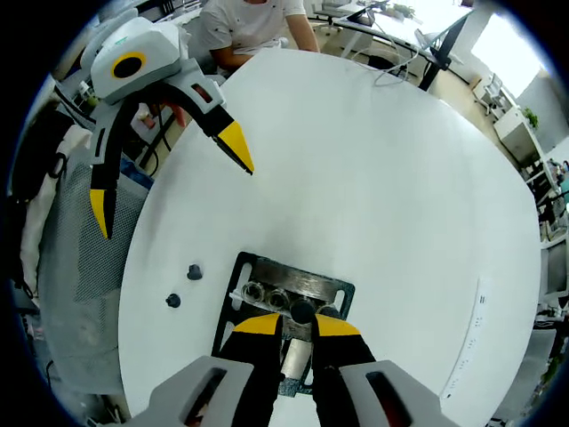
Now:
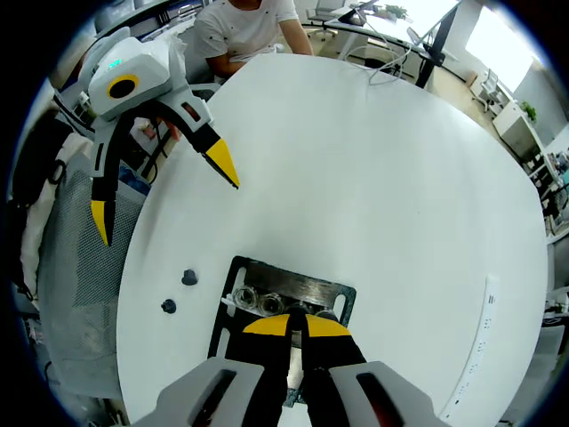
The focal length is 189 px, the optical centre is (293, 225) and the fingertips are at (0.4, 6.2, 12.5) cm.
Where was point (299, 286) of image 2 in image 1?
[303, 282]
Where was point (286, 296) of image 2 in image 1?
[291, 291]
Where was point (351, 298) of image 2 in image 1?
[350, 293]
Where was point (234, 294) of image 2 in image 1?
[240, 288]
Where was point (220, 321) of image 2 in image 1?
[225, 315]
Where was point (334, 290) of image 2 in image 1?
[336, 286]
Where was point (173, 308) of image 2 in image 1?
[177, 302]
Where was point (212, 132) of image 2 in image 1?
[224, 114]
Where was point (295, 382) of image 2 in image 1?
[296, 372]
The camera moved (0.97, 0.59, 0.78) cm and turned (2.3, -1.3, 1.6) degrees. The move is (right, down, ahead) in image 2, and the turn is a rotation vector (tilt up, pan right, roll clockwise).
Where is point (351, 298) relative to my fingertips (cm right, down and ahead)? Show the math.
Match in image 1: (350, 293)
Lens distortion: small
Without the rotation = (350, 293) rotated by (-2.3, 1.3, -1.6) degrees = (358, 301)
Parallax in x = 358 − 351 = 7 px, too small to triangulate
Estimated depth ≈ 18.2 cm
Right of the camera ≈ 6.1 cm
Down from the camera ≈ 7.6 cm
From the fingertips = (right, down, depth) − fingertips = (6.1, 7.6, 18.2) − (0.4, 6.2, 12.5) = (5.7, 1.4, 5.7) cm
Between the fingers? no
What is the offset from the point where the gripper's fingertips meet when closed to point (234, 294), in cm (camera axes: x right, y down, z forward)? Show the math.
Match in image 1: (240, 288)
Lens distortion: too large to triangulate
Estimated depth ≈ 14.3 cm
Right of the camera ≈ -4.9 cm
Down from the camera ≈ 5.6 cm
From the fingertips = (right, down, depth) − fingertips = (-4.9, 5.6, 14.3) − (0.4, 6.2, 12.5) = (-5.3, -0.6, 1.8) cm
Between the fingers? no
